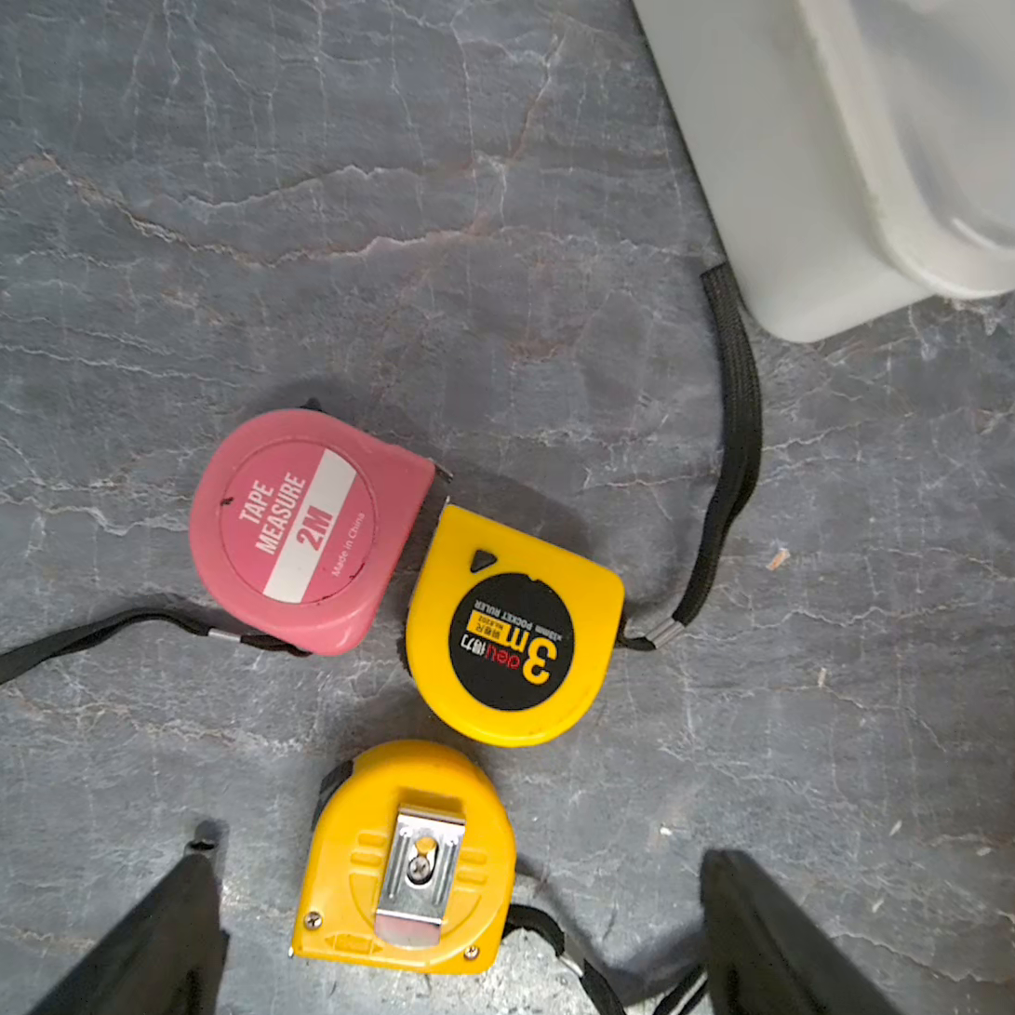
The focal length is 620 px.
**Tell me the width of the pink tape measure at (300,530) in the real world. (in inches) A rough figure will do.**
roughly 2 inches

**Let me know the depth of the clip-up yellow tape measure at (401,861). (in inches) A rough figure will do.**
roughly 7 inches

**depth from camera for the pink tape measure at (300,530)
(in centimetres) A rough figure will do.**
roughly 17 centimetres

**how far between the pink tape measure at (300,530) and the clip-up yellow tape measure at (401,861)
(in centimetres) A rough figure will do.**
roughly 9 centimetres

